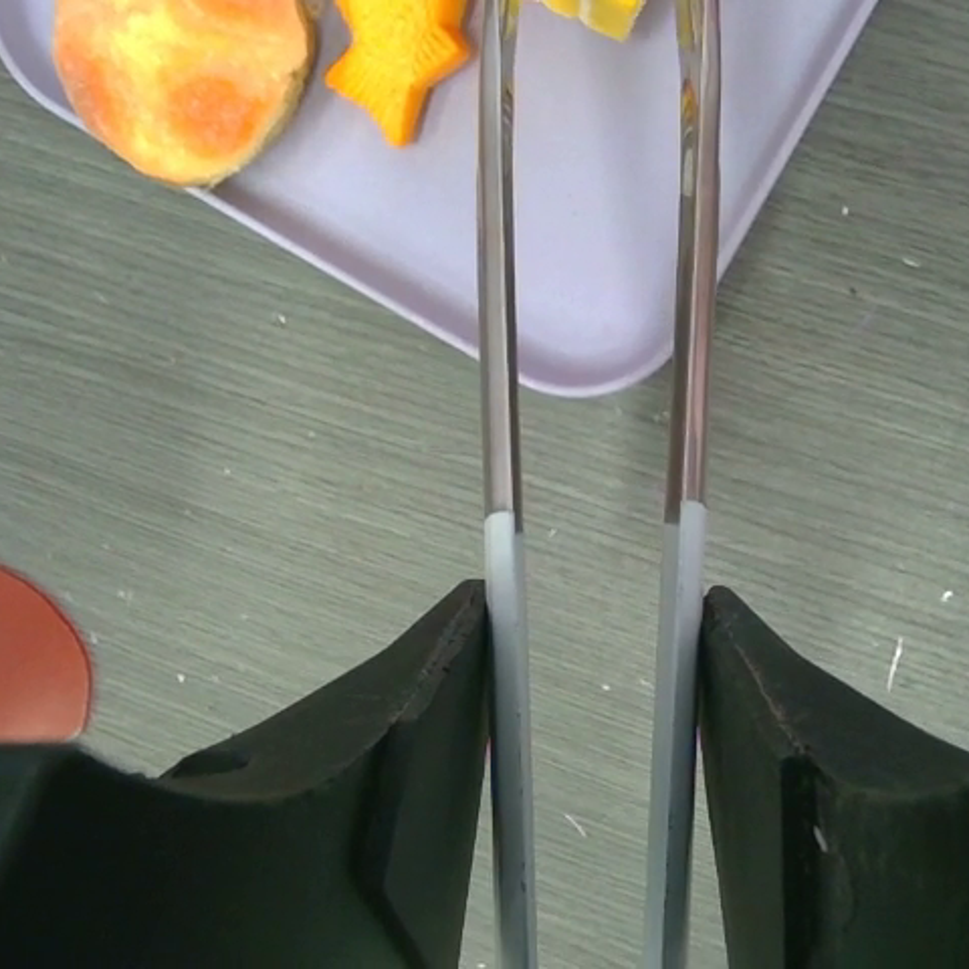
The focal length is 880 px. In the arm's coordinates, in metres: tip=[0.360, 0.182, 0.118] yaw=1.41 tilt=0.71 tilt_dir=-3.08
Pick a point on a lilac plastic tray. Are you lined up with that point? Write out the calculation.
Lilac plastic tray: at (360, 202)
Where the gripper would land if lowered straight down: (665, 491)
Gap right in the image ~ -0.086 m
Gap up in the image ~ 0.080 m
Image right, in the arm's axes = (cos(yaw), sin(yaw)) = (cos(1.41), sin(1.41)) = (0.160, 0.987)
Image up, in the arm's axes = (-sin(yaw), cos(yaw)) = (-0.987, 0.160)
Move = gap right * image right + gap up * image up = -0.086 * (0.160, 0.987) + 0.080 * (-0.987, 0.160) = (-0.093, -0.072) m
Goal = tip + move = (0.360, 0.182) + (-0.093, -0.072) = (0.267, 0.110) m
Distance to move = sqrt((-0.093)**2 + (-0.072)**2) = 0.118 m
Lined up (within 0.02 m)? 0.118 >= 0.02, so no
